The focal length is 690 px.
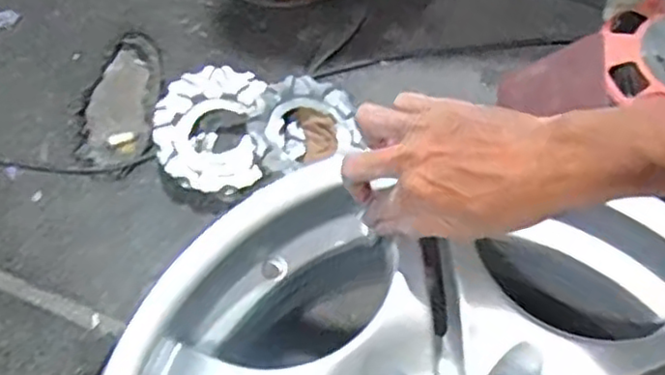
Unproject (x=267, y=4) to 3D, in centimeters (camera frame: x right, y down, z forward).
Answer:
(-8.1, -22.8, 85.6)

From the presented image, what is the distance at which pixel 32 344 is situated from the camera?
0.651 m

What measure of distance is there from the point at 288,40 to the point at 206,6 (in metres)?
0.115

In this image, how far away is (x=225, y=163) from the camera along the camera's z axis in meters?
0.738

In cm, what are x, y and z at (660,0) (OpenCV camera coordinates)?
(35.7, -20.4, 75.0)

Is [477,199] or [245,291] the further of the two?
[245,291]

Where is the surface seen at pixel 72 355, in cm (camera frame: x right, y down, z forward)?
(-24.4, 15.8, 64.7)

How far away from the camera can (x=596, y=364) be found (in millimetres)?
454

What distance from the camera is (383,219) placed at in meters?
0.473

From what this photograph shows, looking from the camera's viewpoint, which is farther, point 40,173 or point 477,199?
point 40,173

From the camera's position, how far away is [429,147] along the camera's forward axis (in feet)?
1.412

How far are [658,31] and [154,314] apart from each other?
0.580m

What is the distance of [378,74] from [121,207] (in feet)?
1.080

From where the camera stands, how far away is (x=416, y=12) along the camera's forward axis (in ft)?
2.779

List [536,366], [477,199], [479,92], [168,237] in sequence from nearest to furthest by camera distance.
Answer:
[477,199]
[536,366]
[168,237]
[479,92]

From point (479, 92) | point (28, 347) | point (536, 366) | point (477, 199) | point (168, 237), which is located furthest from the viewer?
point (479, 92)

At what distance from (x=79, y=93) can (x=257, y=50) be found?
215 millimetres

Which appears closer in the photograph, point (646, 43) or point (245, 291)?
point (245, 291)

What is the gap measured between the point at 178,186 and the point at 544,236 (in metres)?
0.385

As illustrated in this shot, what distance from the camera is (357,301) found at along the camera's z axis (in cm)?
65.4

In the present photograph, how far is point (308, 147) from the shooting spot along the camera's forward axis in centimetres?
77.2

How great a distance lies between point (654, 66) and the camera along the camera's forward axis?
0.707m

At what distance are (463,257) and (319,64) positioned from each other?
0.425 m
